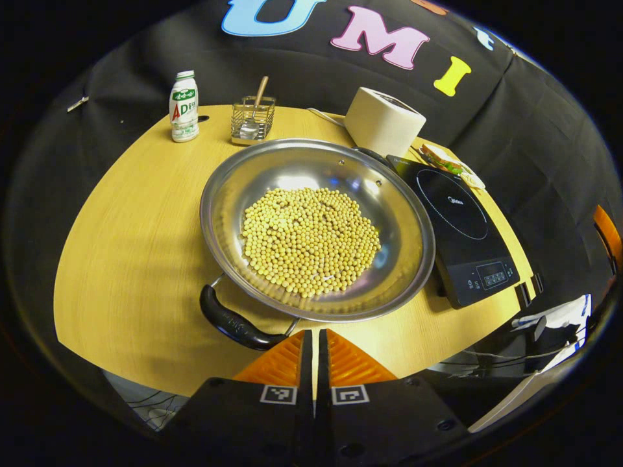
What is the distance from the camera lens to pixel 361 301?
0.20 meters

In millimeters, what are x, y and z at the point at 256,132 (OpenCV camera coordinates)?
(-111, -229, 359)

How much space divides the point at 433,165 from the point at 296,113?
454mm

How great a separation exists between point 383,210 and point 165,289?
312 millimetres

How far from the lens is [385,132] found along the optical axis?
0.39m

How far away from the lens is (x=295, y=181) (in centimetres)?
29.7

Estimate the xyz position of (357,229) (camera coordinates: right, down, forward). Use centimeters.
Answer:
(6.2, -0.6, 27.7)

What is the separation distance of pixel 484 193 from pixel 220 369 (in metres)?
0.90

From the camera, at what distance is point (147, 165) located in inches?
11.36

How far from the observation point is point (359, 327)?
0.21 meters

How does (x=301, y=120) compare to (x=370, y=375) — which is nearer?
(x=370, y=375)

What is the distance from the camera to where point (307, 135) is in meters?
0.47

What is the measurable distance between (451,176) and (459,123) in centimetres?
60.1

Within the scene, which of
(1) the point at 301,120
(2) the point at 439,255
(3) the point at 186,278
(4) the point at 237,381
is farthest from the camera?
(1) the point at 301,120

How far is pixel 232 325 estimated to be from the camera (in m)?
0.13

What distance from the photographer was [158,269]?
19.4 centimetres

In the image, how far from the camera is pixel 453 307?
0.689 feet

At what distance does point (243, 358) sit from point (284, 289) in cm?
9.5

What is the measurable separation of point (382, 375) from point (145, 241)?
0.29m

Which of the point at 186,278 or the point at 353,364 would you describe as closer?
the point at 353,364

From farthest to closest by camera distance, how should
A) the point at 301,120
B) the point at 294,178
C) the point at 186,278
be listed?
1. the point at 301,120
2. the point at 294,178
3. the point at 186,278

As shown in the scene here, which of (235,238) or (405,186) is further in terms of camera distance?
(405,186)

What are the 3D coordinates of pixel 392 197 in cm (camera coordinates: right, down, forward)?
(11.9, -6.1, 28.6)
